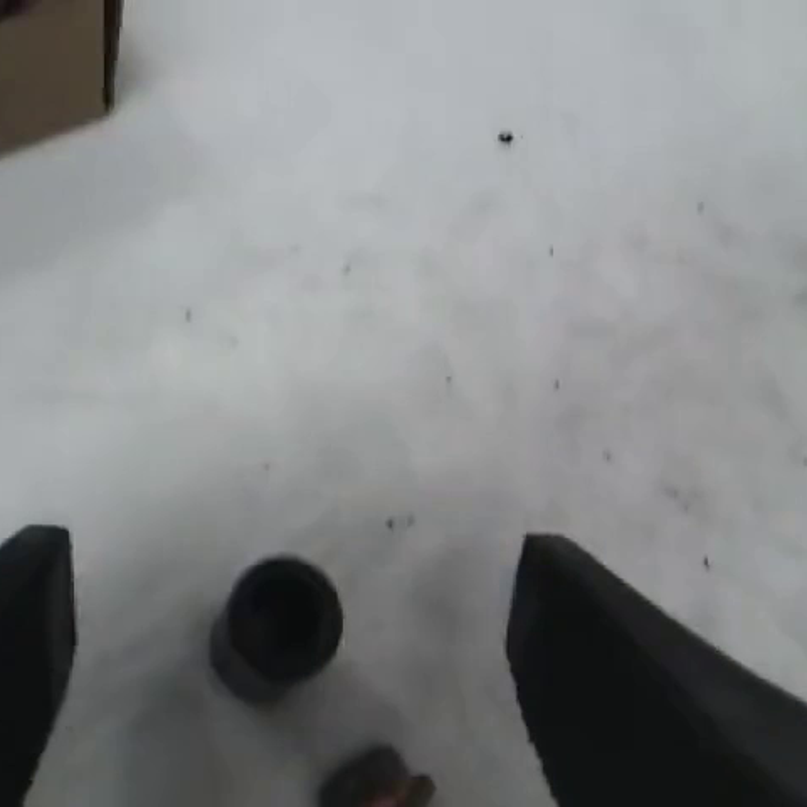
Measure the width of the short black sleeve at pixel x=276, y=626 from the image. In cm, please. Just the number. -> 1.7
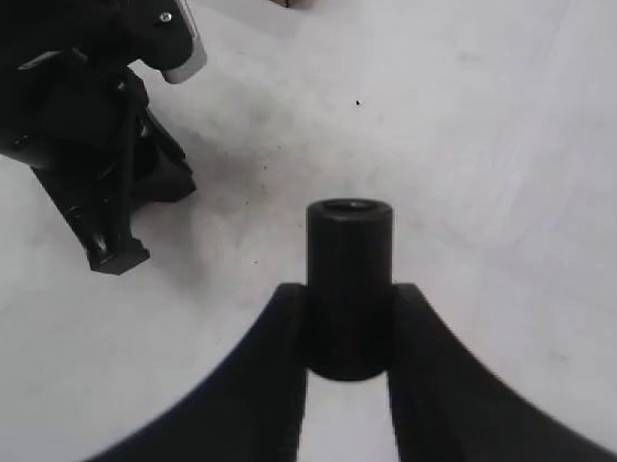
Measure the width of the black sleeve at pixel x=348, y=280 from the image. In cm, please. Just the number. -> 1.7
